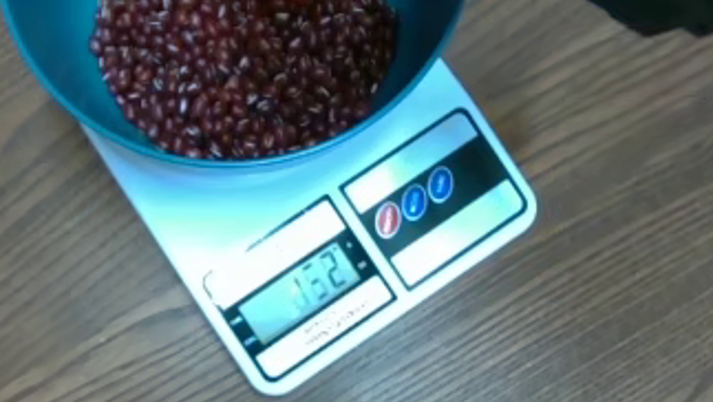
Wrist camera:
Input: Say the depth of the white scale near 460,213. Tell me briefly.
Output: Maybe 32.7 cm.
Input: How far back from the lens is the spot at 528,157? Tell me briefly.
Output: That's 35.5 cm.
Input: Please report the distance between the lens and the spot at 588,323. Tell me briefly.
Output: Roughly 33.8 cm.
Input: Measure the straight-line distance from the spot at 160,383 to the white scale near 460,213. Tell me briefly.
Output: 15.5 cm or so.
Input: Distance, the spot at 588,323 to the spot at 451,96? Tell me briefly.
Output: Somewhere around 12.2 cm.
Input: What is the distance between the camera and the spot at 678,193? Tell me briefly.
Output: 35.7 cm or so.
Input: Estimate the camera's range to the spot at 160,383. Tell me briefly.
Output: Somewhere near 31.2 cm.
